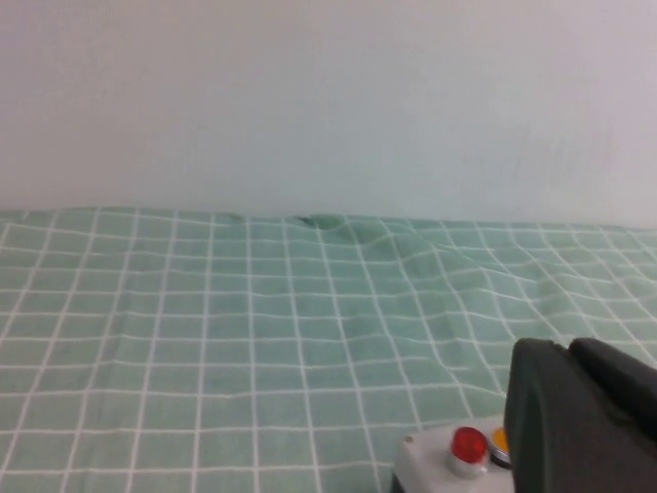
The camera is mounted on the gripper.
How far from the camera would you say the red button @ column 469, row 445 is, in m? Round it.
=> 0.42
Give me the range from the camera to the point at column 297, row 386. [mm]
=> 587
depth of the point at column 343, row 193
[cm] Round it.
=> 86
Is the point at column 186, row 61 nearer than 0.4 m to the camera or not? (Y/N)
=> N.
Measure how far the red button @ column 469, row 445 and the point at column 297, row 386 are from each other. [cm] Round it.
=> 20
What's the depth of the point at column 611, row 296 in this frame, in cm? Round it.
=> 76
